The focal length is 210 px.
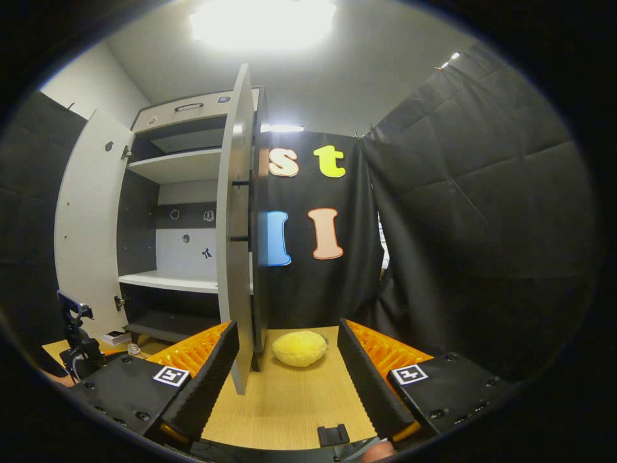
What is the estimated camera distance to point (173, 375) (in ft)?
0.177

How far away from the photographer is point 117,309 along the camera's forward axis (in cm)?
40.9

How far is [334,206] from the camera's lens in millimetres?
1153

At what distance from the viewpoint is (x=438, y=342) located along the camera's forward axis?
0.594 meters

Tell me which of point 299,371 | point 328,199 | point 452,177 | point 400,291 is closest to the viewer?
point 299,371

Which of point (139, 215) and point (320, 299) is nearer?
point (139, 215)

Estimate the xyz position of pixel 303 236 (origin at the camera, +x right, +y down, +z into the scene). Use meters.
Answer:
(-0.028, 0.032, 1.072)

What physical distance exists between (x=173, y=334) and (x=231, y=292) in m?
0.457

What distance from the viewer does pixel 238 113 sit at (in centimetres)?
30.4

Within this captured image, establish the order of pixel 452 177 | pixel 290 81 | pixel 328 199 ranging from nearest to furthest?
pixel 452 177
pixel 328 199
pixel 290 81

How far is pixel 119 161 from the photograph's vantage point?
428 millimetres

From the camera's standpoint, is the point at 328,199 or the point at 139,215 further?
the point at 328,199

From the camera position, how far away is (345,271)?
1089mm

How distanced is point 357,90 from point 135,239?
2146 millimetres

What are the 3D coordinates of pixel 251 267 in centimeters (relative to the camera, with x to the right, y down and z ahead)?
(-14.2, 10.2, 49.5)

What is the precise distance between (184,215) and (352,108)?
1.926 m

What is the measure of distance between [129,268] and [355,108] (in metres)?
2.287

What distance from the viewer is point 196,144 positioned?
72.4cm

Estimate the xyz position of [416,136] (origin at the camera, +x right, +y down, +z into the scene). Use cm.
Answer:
(53.0, -51.4, 79.2)

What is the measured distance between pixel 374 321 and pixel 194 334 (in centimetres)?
92.3

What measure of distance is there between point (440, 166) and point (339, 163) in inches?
27.37

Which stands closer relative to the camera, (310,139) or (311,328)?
(311,328)

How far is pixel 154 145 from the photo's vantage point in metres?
0.624
